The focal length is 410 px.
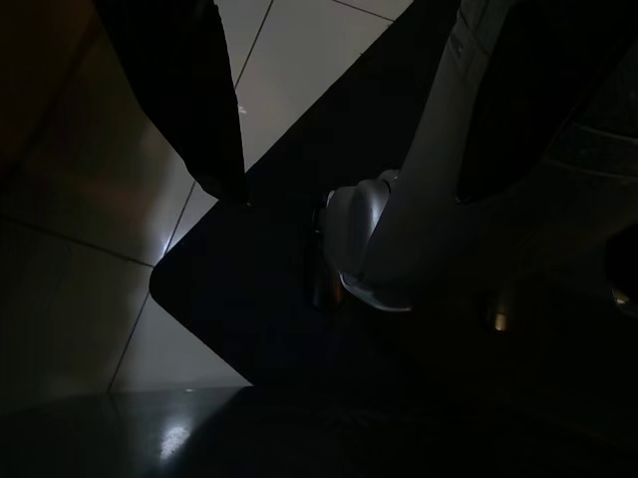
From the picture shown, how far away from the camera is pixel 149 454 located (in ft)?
0.47

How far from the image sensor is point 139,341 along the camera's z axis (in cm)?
55.6

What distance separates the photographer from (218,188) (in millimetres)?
96

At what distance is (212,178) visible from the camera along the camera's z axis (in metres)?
0.09
